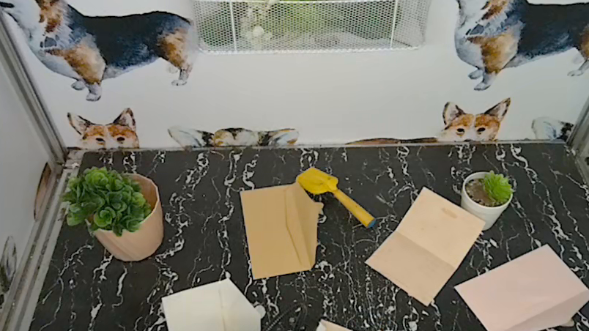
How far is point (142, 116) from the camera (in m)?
1.222
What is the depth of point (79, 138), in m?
1.251
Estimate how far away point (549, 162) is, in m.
1.220
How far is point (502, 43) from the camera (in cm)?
109.2
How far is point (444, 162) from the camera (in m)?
1.224
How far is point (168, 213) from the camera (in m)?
1.126
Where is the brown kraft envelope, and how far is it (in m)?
(282, 222), 1.105 m
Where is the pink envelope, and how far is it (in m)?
(537, 291), 1.012 m
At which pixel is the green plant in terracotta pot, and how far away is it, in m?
(125, 211), 0.929 m
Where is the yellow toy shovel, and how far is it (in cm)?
(319, 182), 115.1 cm
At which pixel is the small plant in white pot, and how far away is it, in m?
(489, 193), 1.027 m
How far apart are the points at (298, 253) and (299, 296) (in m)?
0.092
